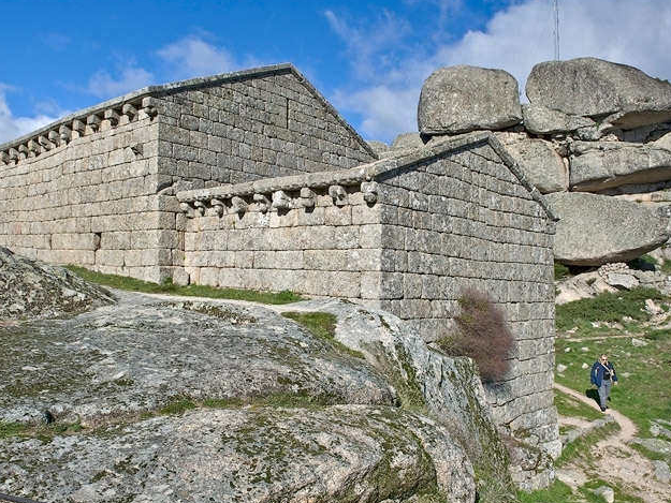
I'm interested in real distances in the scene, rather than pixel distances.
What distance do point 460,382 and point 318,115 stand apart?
934cm

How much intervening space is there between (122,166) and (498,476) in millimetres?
9266

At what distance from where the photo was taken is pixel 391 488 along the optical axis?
13.3 feet

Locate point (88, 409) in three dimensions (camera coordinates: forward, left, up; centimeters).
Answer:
(389, 155, -99)

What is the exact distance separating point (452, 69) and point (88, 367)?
23.1 meters

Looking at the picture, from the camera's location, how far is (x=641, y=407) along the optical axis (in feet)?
49.3

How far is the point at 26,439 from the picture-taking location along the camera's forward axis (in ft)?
11.3

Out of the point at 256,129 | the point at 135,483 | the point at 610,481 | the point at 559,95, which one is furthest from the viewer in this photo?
the point at 559,95

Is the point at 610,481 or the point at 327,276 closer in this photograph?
the point at 327,276

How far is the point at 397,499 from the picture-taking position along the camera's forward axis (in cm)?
411

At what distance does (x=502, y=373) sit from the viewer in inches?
440

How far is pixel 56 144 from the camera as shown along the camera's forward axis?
14.3m

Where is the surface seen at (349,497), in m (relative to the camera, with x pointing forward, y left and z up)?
(3.77, -0.08, -1.49)

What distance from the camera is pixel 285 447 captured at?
3.80m

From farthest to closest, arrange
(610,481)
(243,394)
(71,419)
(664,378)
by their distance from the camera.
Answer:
1. (664,378)
2. (610,481)
3. (243,394)
4. (71,419)

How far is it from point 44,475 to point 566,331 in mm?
20635

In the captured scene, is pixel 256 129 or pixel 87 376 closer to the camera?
pixel 87 376

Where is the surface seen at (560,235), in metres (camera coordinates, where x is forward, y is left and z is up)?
(23.99, -8.66, 0.62)

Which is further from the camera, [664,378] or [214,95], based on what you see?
[664,378]

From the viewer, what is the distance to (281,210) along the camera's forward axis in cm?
1007

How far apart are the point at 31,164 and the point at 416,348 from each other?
12.1 metres

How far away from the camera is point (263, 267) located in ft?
34.0

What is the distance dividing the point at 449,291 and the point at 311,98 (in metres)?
6.94
